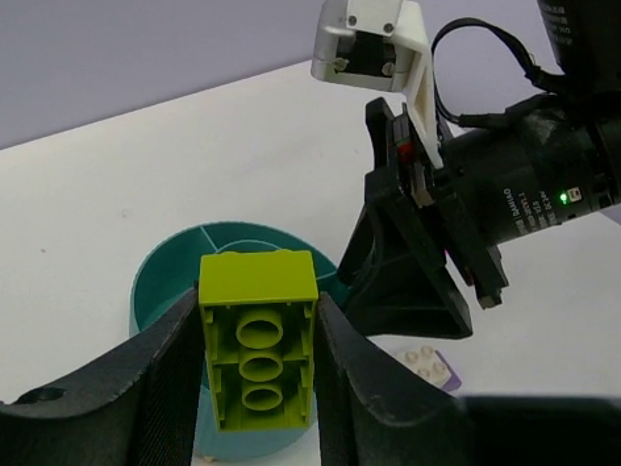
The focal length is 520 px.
[request] So which is further, the lime-green brick near x=257, y=357 or the point at x=166, y=62?
[reply] point at x=166, y=62
[request] What's the range from the camera to the point at x=307, y=395 in meters? Number only.
[reply] 0.159
[request] Distance of the teal bowl near x=157, y=291 from the lens in meters? Number only.
[reply] 0.367
[request] Of the point at x=576, y=327 and the point at x=207, y=113, which lies nearer to the camera?
[reply] point at x=576, y=327
[request] Distance of the point at x=113, y=310 from the lens in meters? Number only.
[reply] 0.404
